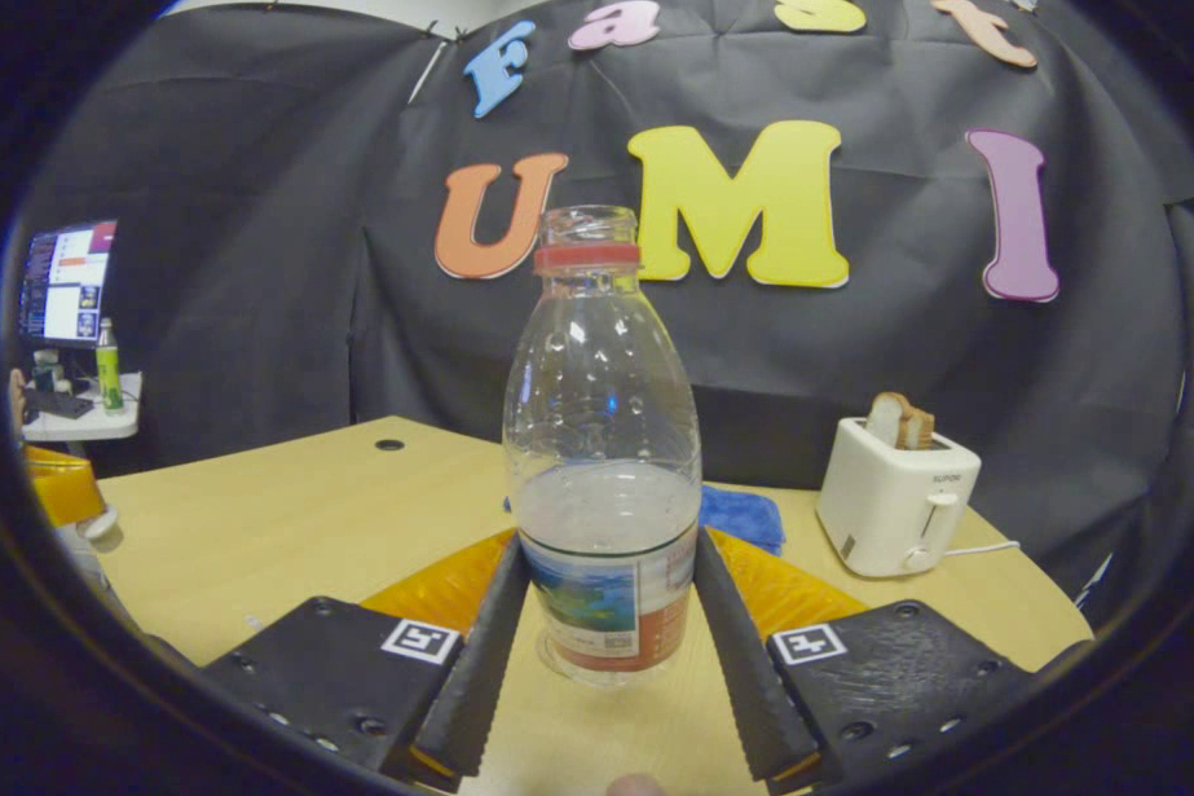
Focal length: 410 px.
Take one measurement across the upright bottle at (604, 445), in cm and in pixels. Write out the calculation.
Physical size ≈ 5.5 cm
Opposite edges: (506, 450), (700, 441)
Size in pixels = √((700 − 506)² + (450 − 441)²) = 194 px
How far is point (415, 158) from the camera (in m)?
1.017
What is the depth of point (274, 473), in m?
0.470
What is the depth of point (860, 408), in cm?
54.0
